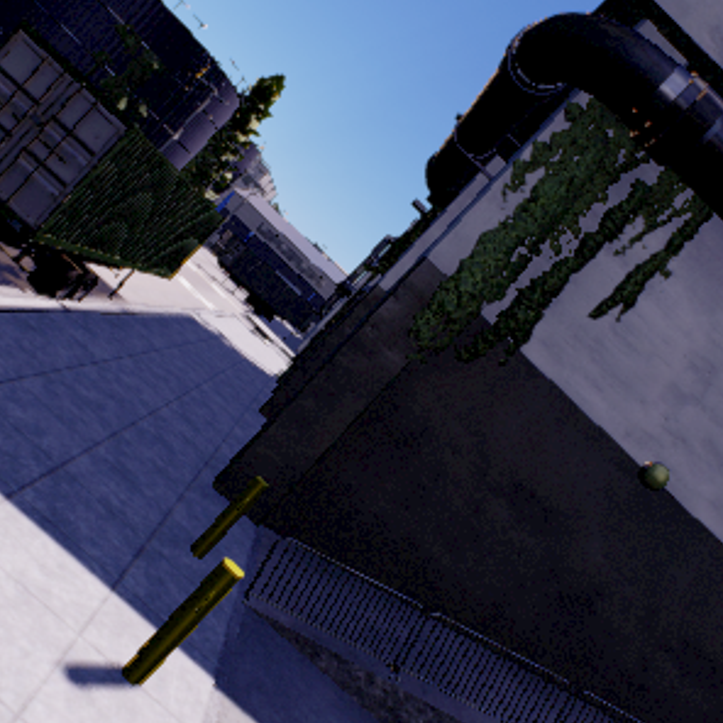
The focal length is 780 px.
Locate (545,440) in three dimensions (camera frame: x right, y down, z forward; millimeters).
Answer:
(3056, 1332, 13032)

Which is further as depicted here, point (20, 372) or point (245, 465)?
point (245, 465)

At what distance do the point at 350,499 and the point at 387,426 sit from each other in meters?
1.36

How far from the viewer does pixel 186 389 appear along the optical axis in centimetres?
1698

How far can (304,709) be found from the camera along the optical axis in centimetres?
816

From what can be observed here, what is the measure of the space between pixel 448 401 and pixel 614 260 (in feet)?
11.7

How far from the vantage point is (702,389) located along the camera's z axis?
13136mm

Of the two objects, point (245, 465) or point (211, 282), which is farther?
point (211, 282)

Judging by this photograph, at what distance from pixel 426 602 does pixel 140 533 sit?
240 inches

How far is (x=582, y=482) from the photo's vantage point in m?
13.1

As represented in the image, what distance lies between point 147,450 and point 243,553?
206 centimetres

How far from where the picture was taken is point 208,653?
7459mm

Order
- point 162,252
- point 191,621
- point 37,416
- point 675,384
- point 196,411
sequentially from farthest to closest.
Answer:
point 162,252, point 196,411, point 675,384, point 37,416, point 191,621

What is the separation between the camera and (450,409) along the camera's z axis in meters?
12.9

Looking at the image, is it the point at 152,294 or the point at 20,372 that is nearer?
the point at 20,372

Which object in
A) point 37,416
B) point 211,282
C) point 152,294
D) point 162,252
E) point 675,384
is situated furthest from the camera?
point 211,282

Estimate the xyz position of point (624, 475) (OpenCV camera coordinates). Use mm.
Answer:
(4387, 1915, 13138)

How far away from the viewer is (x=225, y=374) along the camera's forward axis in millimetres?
23105

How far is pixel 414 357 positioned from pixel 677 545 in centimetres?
564

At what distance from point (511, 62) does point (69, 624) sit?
36.5ft

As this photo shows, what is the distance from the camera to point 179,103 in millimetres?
59360

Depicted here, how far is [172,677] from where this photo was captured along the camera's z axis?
6568 mm

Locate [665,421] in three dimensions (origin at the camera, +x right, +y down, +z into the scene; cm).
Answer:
(507, 101, 1312)
